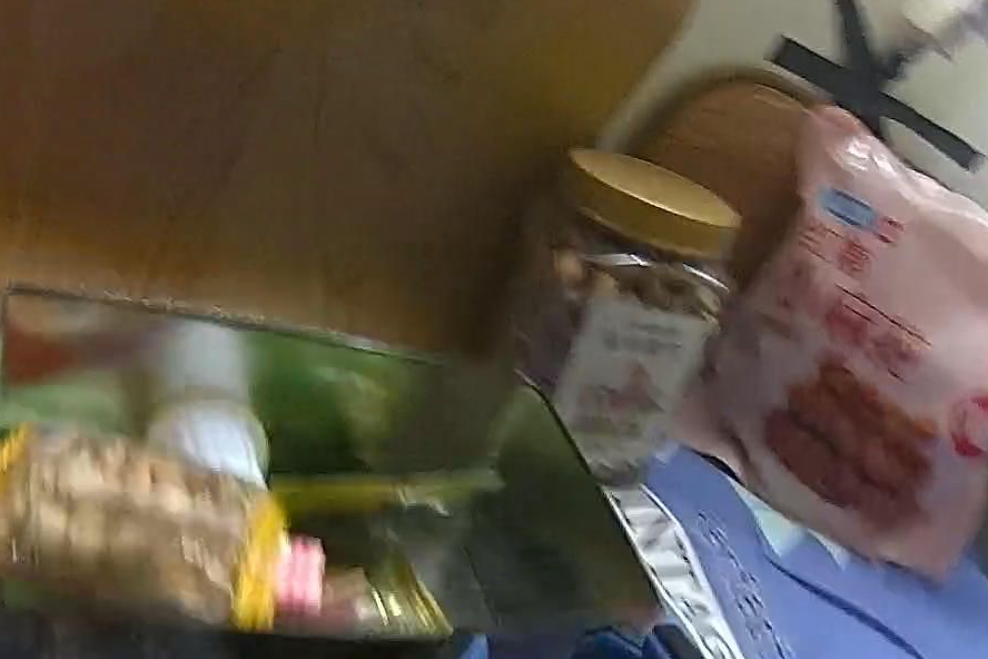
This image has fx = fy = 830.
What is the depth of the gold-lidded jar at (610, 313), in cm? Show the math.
Real size ~ 9.5 cm
Endpoints: (520, 273), (701, 354)
Apparent size = sqrt((701 - 520)**2 + (354 - 273)**2) = 198 px
Depth = focal length * real size / apparent size = 830 * 9.5 / 198 = 39.8 cm
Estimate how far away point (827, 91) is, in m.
0.443
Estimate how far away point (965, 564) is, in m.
0.546
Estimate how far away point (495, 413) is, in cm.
31.6
